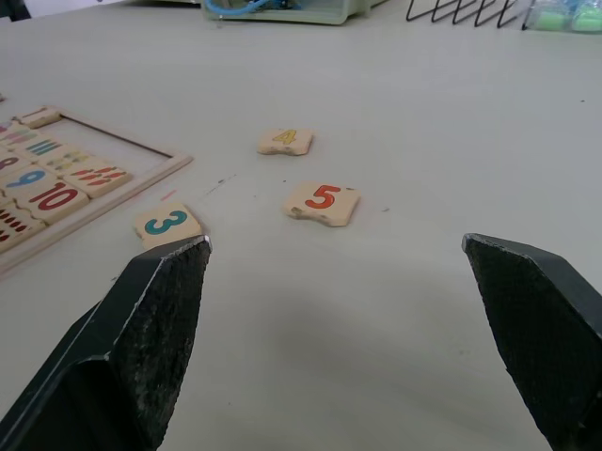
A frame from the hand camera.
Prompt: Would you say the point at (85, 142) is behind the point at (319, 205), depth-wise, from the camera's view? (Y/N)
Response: Y.

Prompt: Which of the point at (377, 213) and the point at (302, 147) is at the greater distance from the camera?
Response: The point at (302, 147).

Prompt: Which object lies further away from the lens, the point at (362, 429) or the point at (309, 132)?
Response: The point at (309, 132).

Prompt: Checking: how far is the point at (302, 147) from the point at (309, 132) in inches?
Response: 0.9 inches.

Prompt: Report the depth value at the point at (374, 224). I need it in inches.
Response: 7.1 inches.

